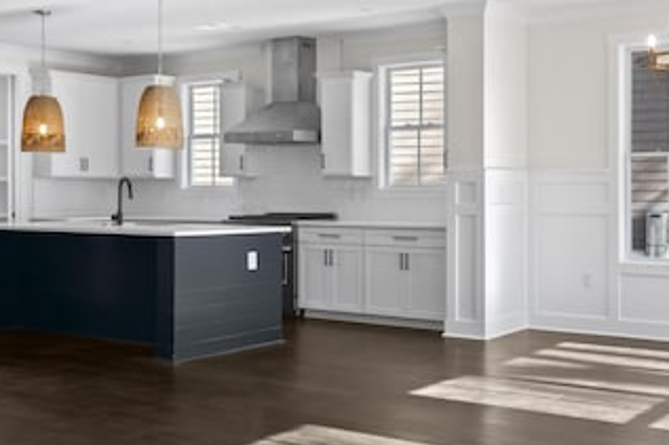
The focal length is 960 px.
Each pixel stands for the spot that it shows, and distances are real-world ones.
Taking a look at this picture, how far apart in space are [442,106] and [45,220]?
428 cm

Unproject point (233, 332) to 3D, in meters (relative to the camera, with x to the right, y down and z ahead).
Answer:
(-0.74, 0.80, 7.07)

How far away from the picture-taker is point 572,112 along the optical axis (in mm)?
7872

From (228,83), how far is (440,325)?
344 centimetres

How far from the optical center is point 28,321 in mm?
8101

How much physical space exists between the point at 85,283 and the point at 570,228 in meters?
3.93

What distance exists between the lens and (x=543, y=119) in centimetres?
804

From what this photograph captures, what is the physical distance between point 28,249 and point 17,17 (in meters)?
2.04

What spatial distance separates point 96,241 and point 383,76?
10.2 feet

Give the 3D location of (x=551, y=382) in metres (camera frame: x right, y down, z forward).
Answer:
(1.33, 0.98, 5.82)

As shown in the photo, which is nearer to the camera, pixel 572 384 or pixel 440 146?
pixel 572 384

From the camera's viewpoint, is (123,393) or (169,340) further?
(169,340)

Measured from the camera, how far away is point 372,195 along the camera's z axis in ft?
29.9

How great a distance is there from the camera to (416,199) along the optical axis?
883cm

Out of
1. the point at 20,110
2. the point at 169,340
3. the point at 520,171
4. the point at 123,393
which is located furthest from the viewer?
the point at 20,110

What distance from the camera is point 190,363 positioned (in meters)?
6.55

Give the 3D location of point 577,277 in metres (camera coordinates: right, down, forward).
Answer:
(2.01, 0.45, 7.89)

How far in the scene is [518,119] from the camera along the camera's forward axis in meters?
8.03

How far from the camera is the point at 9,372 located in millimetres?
6269

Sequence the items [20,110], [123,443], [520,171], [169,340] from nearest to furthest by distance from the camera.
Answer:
[123,443]
[169,340]
[520,171]
[20,110]

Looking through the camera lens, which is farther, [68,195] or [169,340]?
[68,195]

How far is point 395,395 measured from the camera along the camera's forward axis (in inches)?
216

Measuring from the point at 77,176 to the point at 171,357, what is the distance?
420 centimetres
